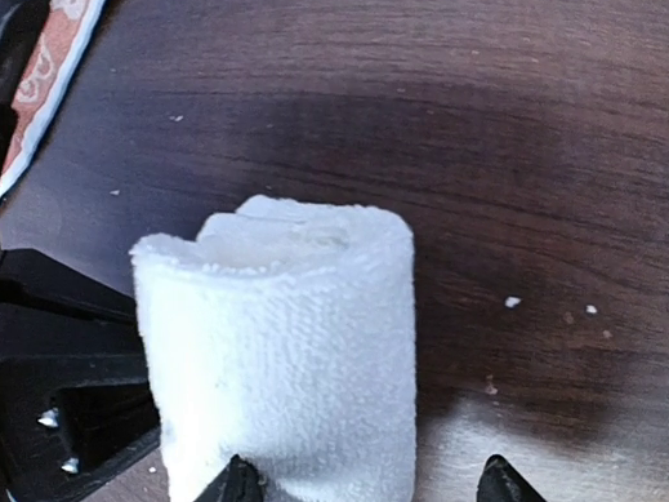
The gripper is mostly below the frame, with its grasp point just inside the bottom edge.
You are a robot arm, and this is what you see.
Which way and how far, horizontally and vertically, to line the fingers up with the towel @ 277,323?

left 0.016 m and up 0.044 m

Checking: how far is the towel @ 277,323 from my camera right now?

~0.075 m

